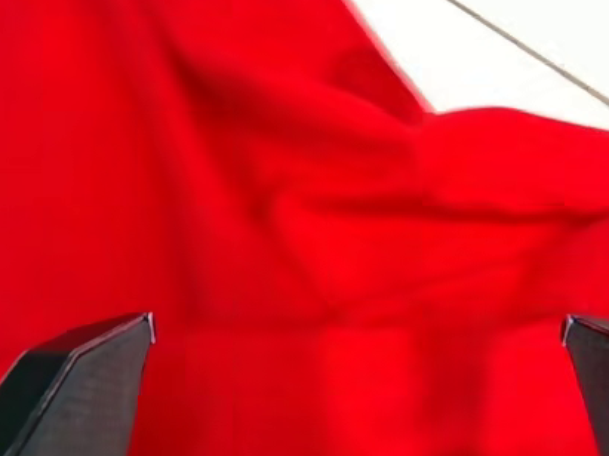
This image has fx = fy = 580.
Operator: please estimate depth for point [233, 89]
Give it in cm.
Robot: Estimated at 21.4 centimeters.
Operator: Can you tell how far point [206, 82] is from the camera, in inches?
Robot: I'd say 8.5 inches.
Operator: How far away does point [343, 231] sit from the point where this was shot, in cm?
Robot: Roughly 18.7 centimeters.
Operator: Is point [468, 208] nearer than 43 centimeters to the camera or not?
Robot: Yes
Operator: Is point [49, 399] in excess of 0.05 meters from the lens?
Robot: Yes
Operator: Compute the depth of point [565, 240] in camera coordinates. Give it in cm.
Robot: It's roughly 18.1 centimeters from the lens.
